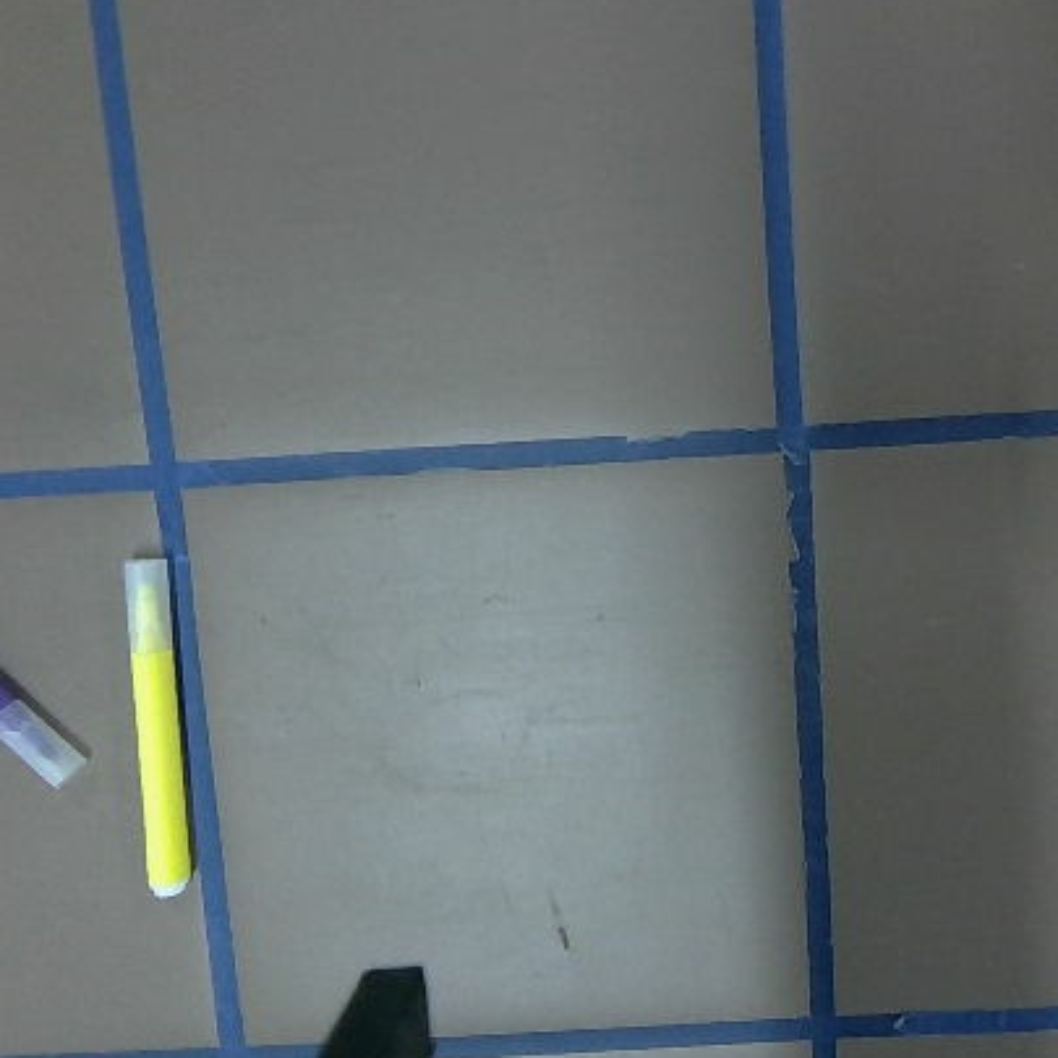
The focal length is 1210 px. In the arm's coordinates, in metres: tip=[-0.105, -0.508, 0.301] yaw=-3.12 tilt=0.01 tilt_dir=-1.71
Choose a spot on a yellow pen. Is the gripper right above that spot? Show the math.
Yellow pen: at (147, 576)
Going straight down, the gripper lands at: (733, 622)
Offset right in the picture ≈ -0.223 m
Offset up in the picture ≈ 0.025 m
Picture right, in the arm's axes = (cos(yaw), sin(yaw)) = (cos(-3.12), sin(-3.12)) = (-1.000, -0.022)
Picture up, in the arm's axes = (-sin(yaw), cos(yaw)) = (0.022, -1.000)
Move = offset right × picture right + offset up × picture up = -0.223 × (-1.000, -0.022) + 0.025 × (0.022, -1.000) = (0.224, -0.020) m
New position = tip + move = (-0.105, -0.508) + (0.224, -0.020) = (0.119, -0.528) m
Distance to move = √(0.224² + (-0.020)²) = 0.225 m
Lined up (within 0.02 m)? 0.225 ≥ 0.02, so no
